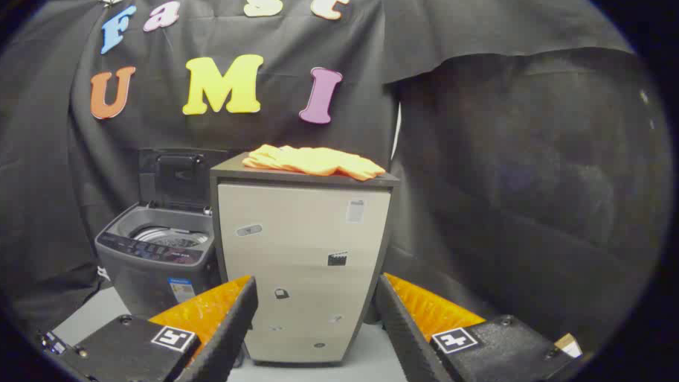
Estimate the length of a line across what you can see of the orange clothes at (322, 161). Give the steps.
Actual size ≈ 30.2 cm
Endpoints: (248, 154), (383, 168)
Size in pixels = √((383 - 248)² + (168 - 154)²) = 136 px
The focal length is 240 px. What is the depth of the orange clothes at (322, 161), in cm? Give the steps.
Distance from the camera = focal length × actual size / size in pixels = 240 × 30.2 / 136 = 53.3 cm
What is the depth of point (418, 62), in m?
0.669
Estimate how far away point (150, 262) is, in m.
0.419
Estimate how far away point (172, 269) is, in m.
0.433
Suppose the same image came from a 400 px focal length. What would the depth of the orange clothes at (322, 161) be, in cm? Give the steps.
Distance from the camera = focal length × actual size / size in pixels = 400 × 30.2 / 136 = 88.8 cm
